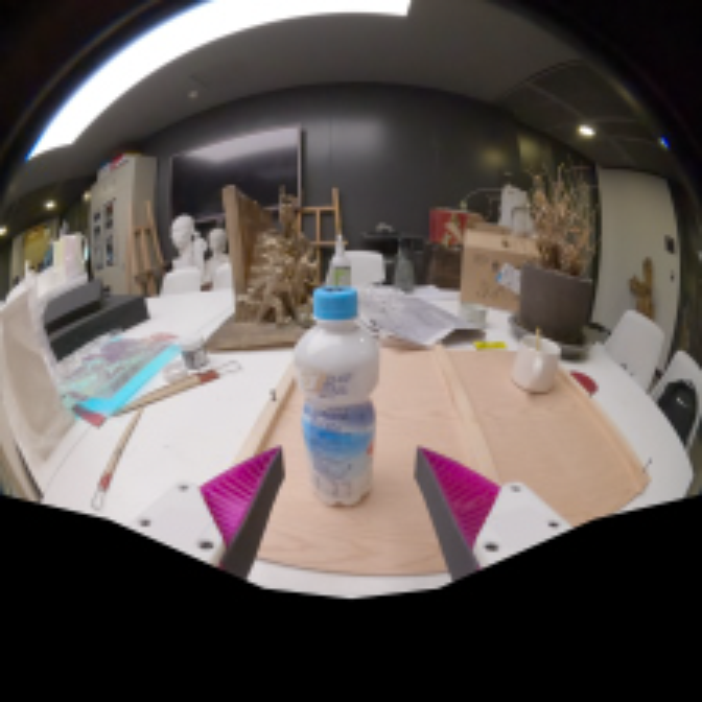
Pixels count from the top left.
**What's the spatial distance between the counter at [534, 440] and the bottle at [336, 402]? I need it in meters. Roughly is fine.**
Approx. 0.30 m

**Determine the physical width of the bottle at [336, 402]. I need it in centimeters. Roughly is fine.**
Approx. 4 cm

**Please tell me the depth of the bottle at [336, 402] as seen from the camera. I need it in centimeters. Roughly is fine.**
Approx. 19 cm

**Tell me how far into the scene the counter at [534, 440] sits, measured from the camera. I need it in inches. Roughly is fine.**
Approx. 12 in

